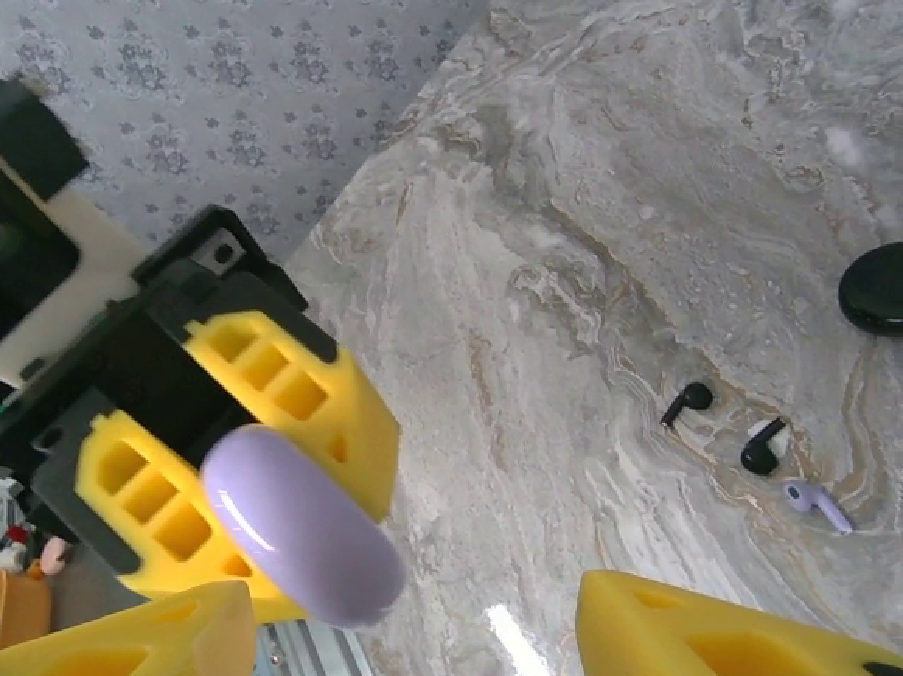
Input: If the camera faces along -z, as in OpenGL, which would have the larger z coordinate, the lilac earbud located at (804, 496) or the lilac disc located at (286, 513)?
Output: the lilac disc
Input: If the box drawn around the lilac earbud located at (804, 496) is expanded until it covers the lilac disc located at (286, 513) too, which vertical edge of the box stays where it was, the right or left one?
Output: right
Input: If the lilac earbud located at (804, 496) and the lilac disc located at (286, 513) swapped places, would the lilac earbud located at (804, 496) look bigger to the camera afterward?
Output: yes
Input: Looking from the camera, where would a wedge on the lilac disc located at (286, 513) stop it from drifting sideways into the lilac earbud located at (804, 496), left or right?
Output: right
